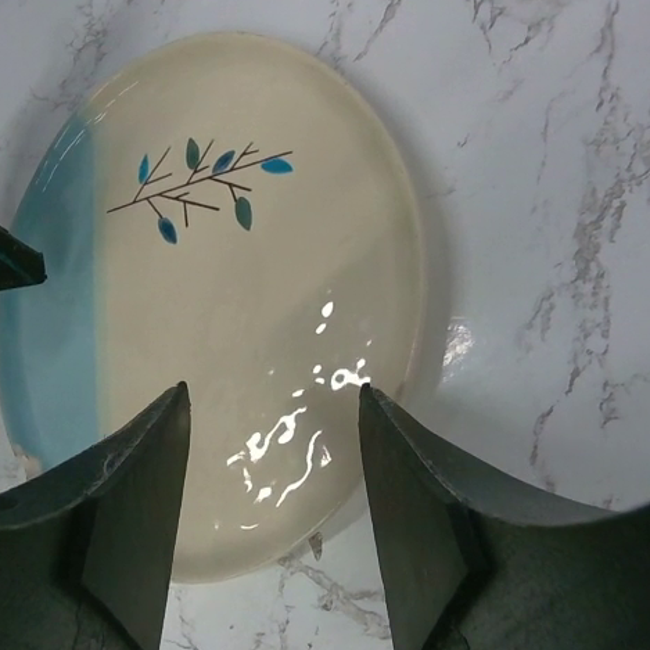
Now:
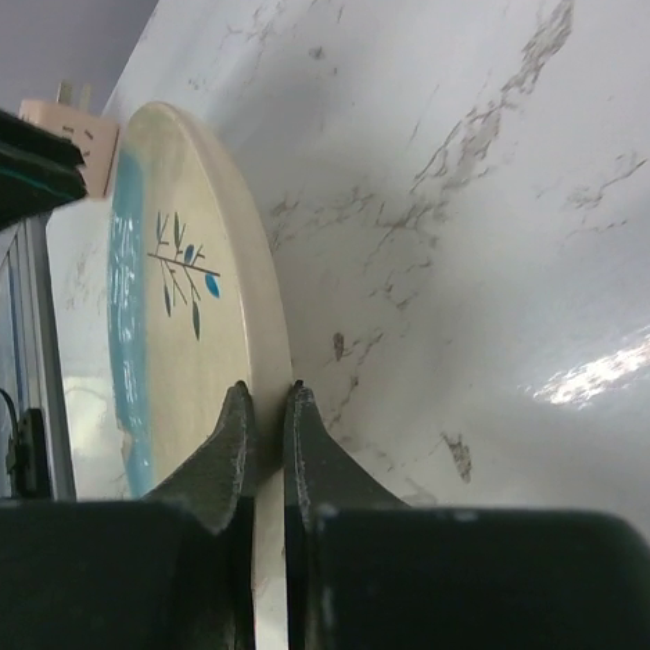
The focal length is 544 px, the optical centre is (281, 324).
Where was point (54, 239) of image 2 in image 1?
out of view
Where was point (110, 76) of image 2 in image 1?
out of view
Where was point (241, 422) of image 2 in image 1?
on the gripper
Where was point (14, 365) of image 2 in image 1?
out of view
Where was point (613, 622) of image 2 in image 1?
on the gripper
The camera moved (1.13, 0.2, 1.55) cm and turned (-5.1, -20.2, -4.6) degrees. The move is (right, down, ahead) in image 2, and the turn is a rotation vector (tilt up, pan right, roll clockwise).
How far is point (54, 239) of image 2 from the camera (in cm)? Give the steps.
Match in image 1: out of view, so can't triangulate
Depth by eye ≈ 48.5 cm
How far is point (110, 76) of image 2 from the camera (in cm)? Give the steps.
Match in image 1: out of view, so can't triangulate
Depth by eye ≈ 45.0 cm
